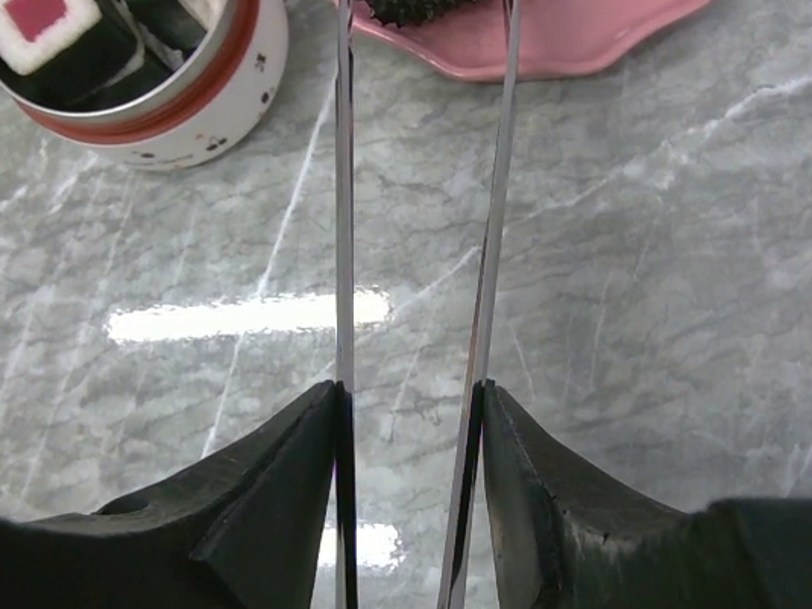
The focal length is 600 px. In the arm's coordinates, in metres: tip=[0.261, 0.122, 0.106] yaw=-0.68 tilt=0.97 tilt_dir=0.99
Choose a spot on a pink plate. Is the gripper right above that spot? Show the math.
Pink plate: pixel (588, 12)
Spot straight below the gripper: (455, 389)
Offset right in the picture ≈ 0.057 m
Offset up in the picture ≈ 0.154 m
Picture right, in the arm's axes = (cos(yaw), sin(yaw)) = (cos(-0.68), sin(-0.68)) = (0.778, -0.629)
Picture up, in the arm's axes = (-sin(yaw), cos(yaw)) = (0.629, 0.778)
Move = offset right × picture right + offset up × picture up = 0.057 × (0.778, -0.629) + 0.154 × (0.629, 0.778) = (0.141, 0.084) m
Goal = tip + move = (0.261, 0.122) + (0.141, 0.084) = (0.402, 0.206) m
Length of the move = √(0.141² + 0.084²) = 0.164 m
Lined up (within 0.02 m)? 0.164 ≥ 0.02, so no
